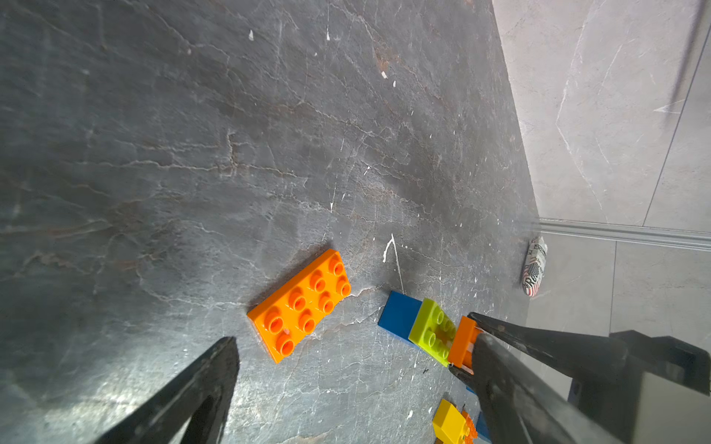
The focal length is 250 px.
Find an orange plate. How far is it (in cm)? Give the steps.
Position in the image: (287, 316)
Endpoints: (262, 338), (345, 273)
Size in the image = √((345 − 262)² + (338 − 273)²) = 105 px
Actual size ≈ 6.2 cm
Depth = focal length × actual size ÷ size in the image = 250 × 6.2 ÷ 105 = 14.8 cm
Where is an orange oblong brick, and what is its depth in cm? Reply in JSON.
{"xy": [467, 332], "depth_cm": 17.5}
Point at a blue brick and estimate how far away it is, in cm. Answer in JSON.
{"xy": [401, 309], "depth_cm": 21.3}
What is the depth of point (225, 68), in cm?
11.9
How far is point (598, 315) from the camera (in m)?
0.692
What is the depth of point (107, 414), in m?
0.097
